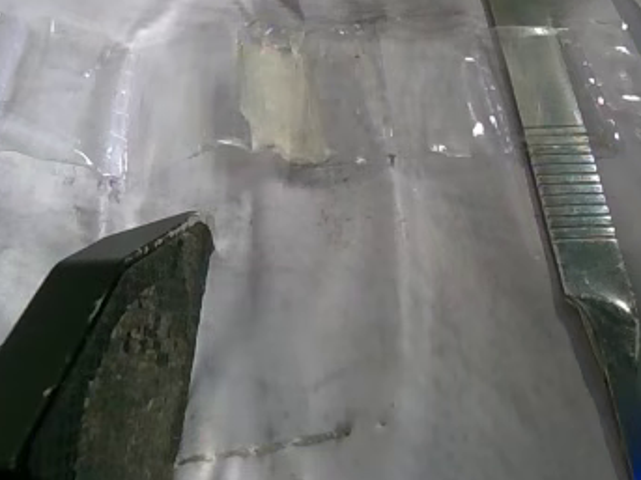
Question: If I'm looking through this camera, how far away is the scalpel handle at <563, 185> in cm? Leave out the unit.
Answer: 10.8

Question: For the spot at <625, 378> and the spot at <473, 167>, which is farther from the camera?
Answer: spot at <473, 167>

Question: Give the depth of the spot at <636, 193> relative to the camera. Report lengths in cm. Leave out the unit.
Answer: 10.6

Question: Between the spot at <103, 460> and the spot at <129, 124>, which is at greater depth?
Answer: spot at <129, 124>

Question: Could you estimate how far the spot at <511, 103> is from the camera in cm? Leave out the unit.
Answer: 11.8

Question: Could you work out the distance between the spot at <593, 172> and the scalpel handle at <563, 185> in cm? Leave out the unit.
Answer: 0.6

